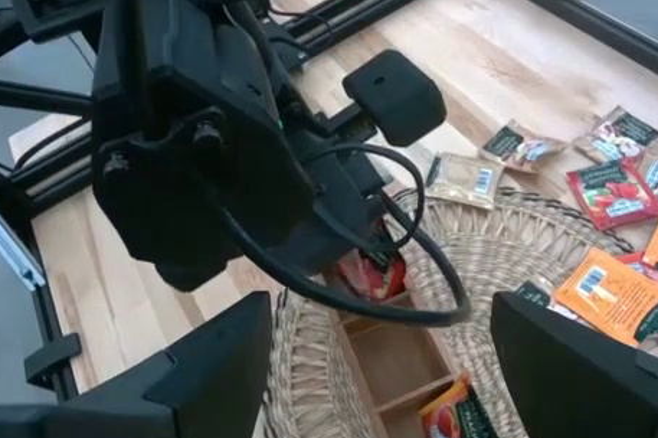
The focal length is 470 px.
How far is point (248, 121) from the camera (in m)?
0.132
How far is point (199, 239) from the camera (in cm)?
15.2
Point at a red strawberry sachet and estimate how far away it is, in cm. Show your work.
Pixel: (615, 196)
Edge pixels: (579, 203), (647, 185)
Span in pixels = √((647 - 579)² + (203 - 185)²) = 70 px
Physical span ≈ 6.9 cm
Depth = focal length × physical span / span in pixels = 470 × 6.9 / 70 = 46.3 cm
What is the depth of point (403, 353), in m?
0.415
